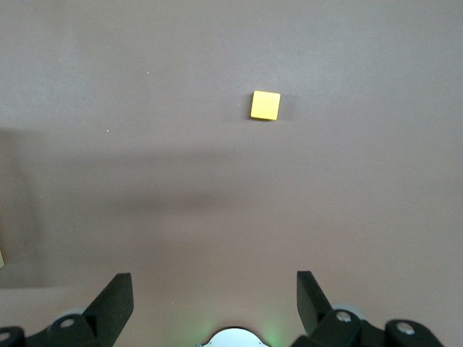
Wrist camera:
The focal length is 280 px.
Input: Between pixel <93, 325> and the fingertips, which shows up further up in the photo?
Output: The fingertips
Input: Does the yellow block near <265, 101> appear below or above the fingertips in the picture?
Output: Above
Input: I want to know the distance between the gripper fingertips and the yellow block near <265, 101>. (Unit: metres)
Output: About 0.428 metres
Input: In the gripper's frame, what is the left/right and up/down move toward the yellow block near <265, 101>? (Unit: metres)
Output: Right by 0.077 metres and up by 0.155 metres
